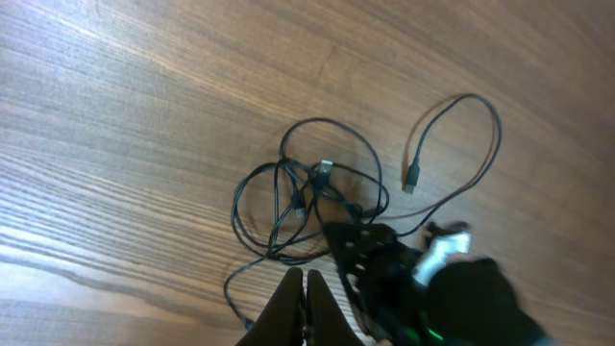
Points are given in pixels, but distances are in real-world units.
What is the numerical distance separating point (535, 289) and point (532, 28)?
43.8 cm

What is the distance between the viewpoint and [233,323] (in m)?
0.398

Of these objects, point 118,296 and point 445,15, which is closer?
point 118,296

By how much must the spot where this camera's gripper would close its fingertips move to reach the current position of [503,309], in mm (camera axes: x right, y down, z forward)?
(116, 47, 87)

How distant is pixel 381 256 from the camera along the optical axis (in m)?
0.293

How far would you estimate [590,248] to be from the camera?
1.859ft

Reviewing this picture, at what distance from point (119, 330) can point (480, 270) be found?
1.261 ft

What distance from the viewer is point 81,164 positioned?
30.7 centimetres

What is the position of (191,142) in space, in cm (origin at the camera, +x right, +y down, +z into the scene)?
(-12.4, -3.3, 33.2)

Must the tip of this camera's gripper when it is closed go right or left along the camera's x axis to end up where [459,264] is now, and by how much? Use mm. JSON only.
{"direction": "right", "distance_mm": 105}

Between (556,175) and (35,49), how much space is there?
0.695 m

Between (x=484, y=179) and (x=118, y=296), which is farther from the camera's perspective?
(x=484, y=179)

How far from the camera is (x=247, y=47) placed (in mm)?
326

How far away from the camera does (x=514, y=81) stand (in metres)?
0.433

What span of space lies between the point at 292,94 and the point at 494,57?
0.931 ft

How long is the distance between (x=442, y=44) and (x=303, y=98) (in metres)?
0.193

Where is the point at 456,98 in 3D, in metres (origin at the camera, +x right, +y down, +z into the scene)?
(0.198, -0.100, 0.413)

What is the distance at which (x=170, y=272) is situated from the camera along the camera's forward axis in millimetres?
358

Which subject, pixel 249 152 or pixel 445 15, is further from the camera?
pixel 445 15

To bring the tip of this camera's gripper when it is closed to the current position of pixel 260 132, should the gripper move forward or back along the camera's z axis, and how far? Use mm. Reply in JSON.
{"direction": "forward", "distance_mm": 255}

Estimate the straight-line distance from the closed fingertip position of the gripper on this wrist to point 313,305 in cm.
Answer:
2.6

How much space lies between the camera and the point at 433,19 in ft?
1.240

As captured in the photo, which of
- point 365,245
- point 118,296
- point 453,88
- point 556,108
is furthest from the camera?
point 556,108

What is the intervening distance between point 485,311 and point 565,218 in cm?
48.1

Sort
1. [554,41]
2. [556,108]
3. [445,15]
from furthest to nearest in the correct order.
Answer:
1. [556,108]
2. [554,41]
3. [445,15]

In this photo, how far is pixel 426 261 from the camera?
1.009 feet

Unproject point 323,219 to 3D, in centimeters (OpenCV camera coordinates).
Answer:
(1.9, 5.8, 39.8)
